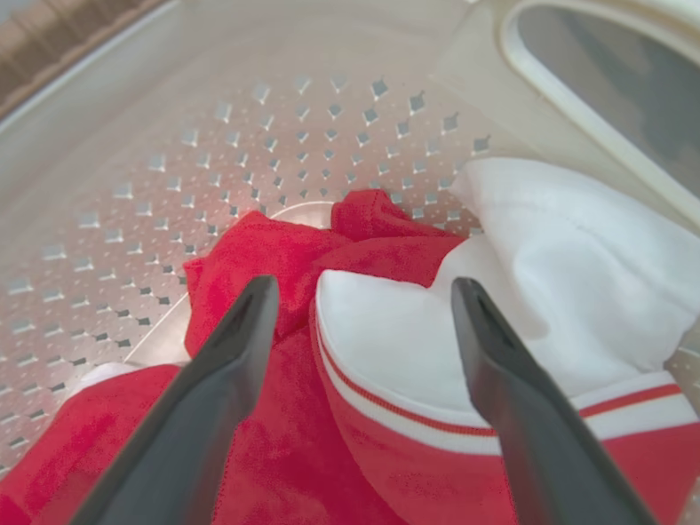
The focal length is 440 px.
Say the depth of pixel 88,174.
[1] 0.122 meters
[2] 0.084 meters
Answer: [1] 0.122 meters
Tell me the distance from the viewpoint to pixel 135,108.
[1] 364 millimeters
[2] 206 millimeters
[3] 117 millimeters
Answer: [3] 117 millimeters
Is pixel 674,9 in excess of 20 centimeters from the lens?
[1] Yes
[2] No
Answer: [2] No
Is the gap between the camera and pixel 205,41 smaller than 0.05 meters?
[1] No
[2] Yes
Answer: [1] No
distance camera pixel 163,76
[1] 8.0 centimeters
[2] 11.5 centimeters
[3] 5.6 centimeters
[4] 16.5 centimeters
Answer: [2] 11.5 centimeters
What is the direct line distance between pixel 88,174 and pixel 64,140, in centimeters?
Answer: 1.4 centimeters
